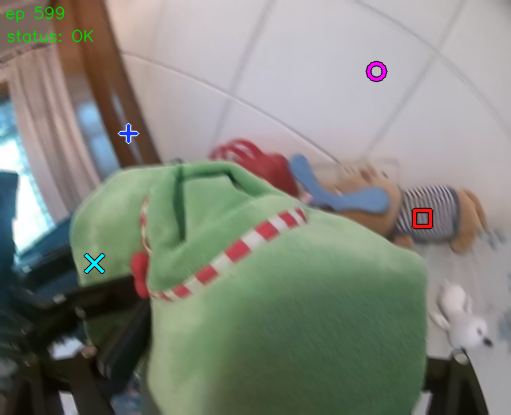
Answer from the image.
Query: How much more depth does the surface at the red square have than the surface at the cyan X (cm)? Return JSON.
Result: {"answer_cm": 29.3}
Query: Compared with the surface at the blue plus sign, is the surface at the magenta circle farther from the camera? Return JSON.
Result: {"answer": false}
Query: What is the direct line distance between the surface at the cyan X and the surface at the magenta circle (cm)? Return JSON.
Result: {"answer_cm": 62.8}
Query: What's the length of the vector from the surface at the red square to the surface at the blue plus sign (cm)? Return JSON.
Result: {"answer_cm": 100.4}
